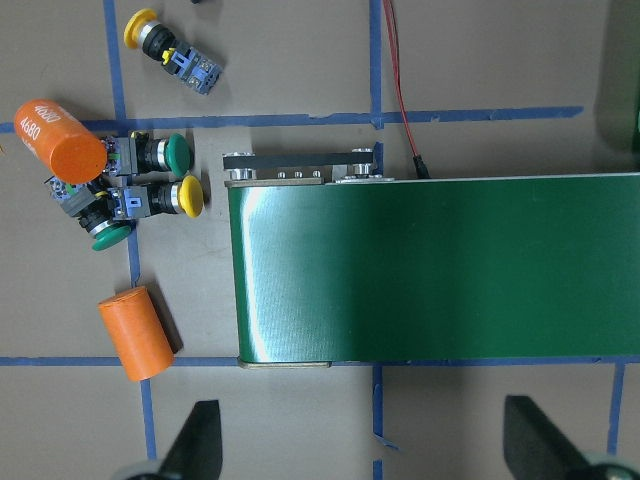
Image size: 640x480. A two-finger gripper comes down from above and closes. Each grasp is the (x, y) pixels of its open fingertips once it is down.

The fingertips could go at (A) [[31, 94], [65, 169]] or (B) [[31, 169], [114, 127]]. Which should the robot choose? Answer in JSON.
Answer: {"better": "B", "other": "finger_hits_object"}

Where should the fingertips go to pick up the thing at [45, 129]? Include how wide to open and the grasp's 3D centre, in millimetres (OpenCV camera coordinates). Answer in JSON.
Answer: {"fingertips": [[36, 165], [90, 114]], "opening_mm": 67, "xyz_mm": [-222, -86, 395]}

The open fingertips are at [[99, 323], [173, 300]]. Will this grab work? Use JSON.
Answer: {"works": true}

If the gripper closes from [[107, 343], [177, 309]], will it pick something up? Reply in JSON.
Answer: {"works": true}

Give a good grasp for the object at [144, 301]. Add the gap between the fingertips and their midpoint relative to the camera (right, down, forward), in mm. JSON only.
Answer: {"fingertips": [[102, 338], [186, 325]], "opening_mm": 88, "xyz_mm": [-177, 89, 459]}

